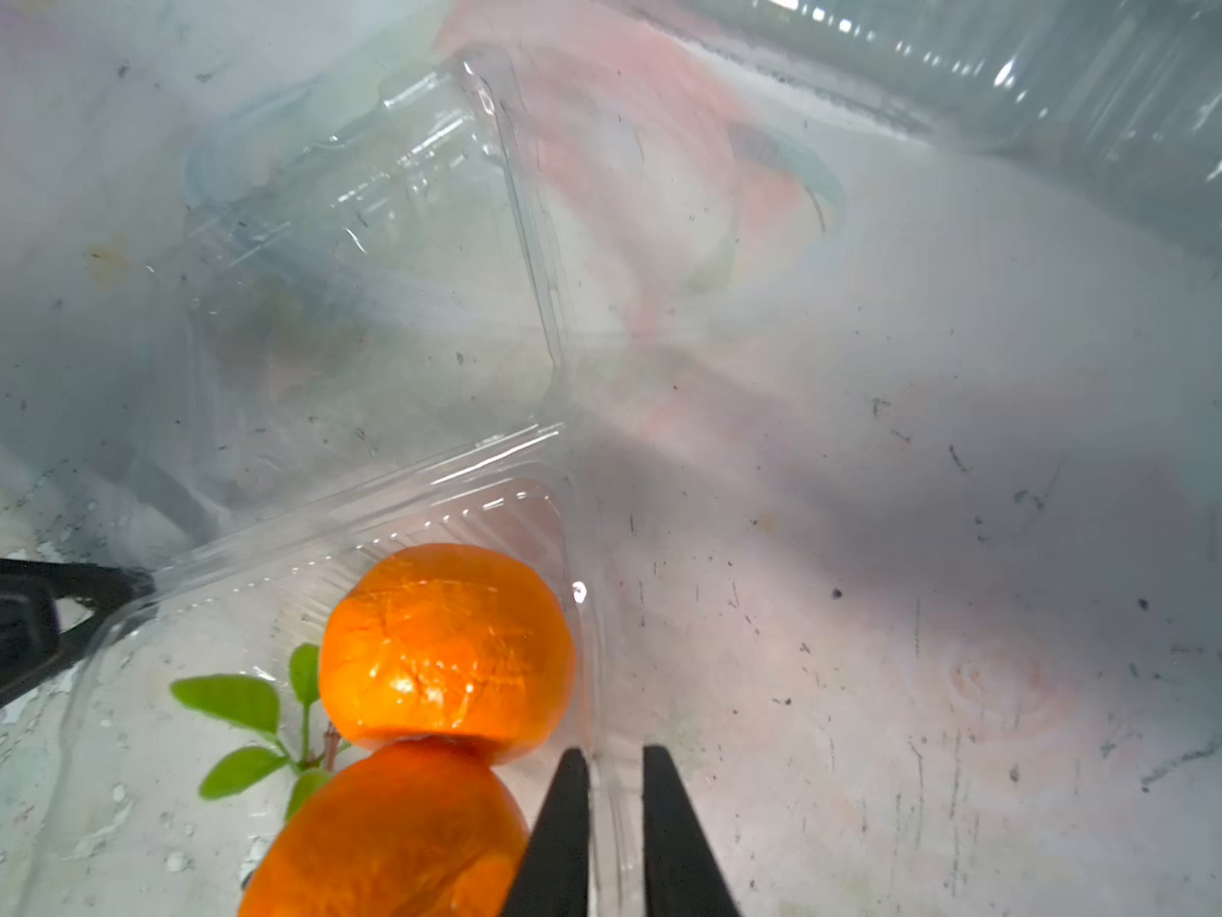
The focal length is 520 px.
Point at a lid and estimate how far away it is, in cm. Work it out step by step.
Location: (359, 338)
Edges: (160, 332), (550, 240)
Size in the image = √((550 - 160)² + (332 - 240)²) = 401 px
Real size ≈ 17.2 cm
Distance from the camera = focal length × real size / size in the image = 520 × 17.2 / 401 = 22.3 cm
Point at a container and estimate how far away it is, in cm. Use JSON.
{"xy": [420, 418], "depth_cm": 20.3}
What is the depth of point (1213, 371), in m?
0.173
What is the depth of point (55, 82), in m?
0.241
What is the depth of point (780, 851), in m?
0.172
